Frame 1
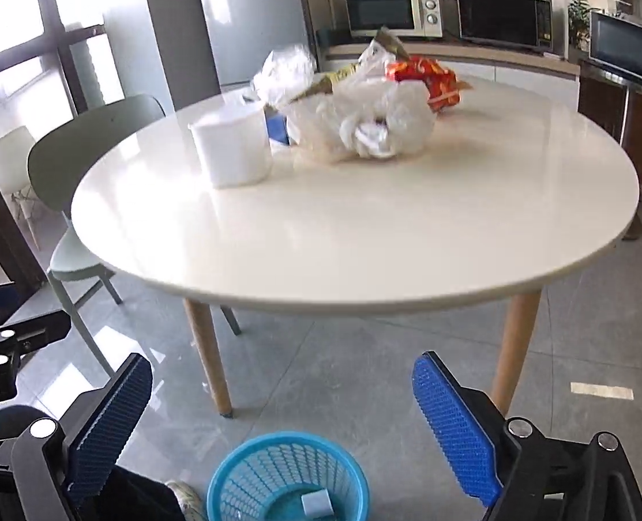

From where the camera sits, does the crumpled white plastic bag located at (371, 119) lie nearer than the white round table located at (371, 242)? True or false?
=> False.
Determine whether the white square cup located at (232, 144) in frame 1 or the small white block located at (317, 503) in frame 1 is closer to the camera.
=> white square cup
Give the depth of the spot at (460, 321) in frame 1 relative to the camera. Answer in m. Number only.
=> 1.059
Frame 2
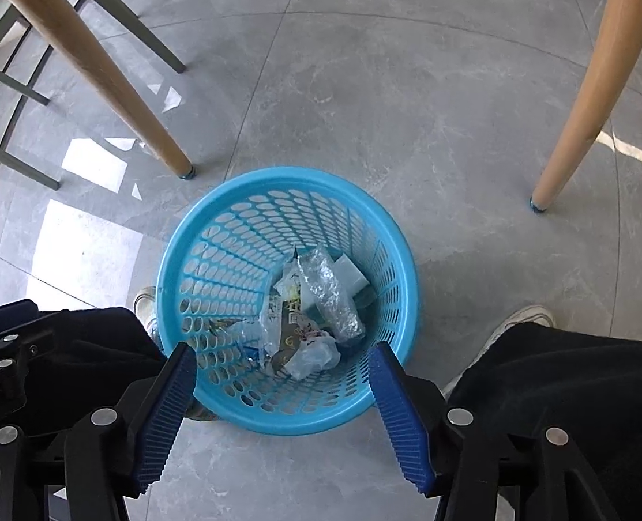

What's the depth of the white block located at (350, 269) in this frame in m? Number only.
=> 0.517
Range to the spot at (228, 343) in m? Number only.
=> 0.439
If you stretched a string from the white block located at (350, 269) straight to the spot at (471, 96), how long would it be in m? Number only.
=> 0.419
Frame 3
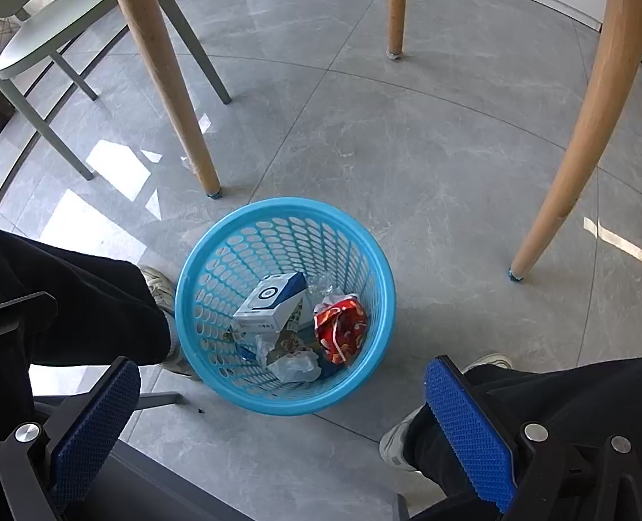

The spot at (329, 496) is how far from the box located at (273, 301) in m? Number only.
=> 0.371
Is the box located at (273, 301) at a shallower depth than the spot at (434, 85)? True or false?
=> True.
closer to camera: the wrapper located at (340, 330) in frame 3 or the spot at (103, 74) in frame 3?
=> wrapper located at (340, 330) in frame 3
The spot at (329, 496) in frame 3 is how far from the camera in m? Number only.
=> 0.532
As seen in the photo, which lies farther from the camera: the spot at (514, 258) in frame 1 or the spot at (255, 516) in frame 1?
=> spot at (255, 516) in frame 1
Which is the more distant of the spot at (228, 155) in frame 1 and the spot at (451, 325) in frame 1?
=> spot at (451, 325) in frame 1
